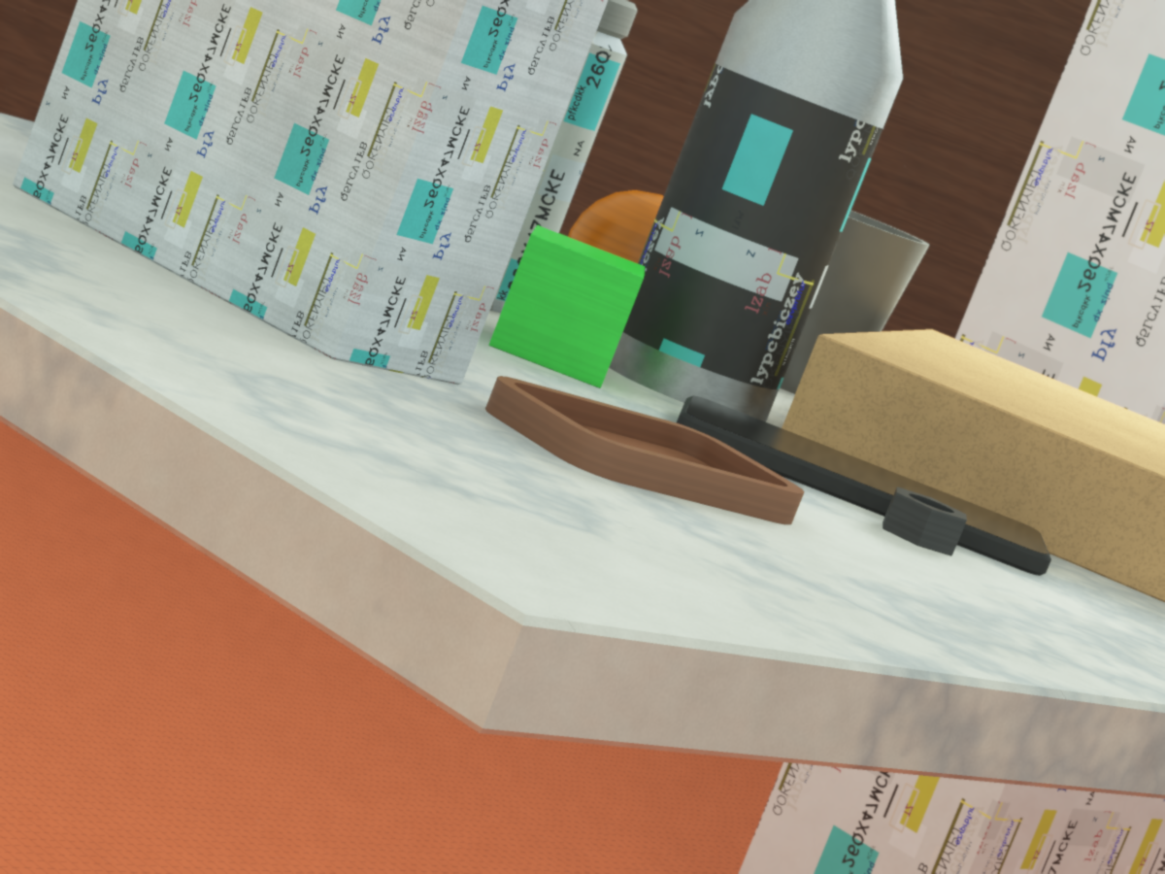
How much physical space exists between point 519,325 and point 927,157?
2965 mm

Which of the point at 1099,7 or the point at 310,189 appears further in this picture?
the point at 1099,7

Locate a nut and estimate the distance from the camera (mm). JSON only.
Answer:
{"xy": [924, 521], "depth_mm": 1055}

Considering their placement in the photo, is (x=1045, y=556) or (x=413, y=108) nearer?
(x=413, y=108)

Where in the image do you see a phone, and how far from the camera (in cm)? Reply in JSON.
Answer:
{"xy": [861, 481], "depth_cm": 109.9}

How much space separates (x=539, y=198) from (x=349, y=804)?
67.49 inches

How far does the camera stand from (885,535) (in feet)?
3.45

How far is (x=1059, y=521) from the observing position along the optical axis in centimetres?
116.3

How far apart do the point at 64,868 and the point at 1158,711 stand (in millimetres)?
1628

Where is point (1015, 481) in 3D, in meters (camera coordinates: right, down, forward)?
(0.163, 0.017, 1.167)

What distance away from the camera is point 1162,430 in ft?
4.45

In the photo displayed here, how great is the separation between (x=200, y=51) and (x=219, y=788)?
1.82 meters

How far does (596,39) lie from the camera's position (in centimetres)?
122.3

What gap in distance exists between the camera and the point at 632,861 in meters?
3.05

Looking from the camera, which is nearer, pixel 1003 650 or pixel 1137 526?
pixel 1003 650

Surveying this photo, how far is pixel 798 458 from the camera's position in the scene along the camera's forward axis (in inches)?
43.10

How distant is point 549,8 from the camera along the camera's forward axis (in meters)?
0.98

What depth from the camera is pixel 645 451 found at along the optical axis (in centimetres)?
95.3

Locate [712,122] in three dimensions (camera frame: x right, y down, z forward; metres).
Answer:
(0.050, -0.120, 1.190)
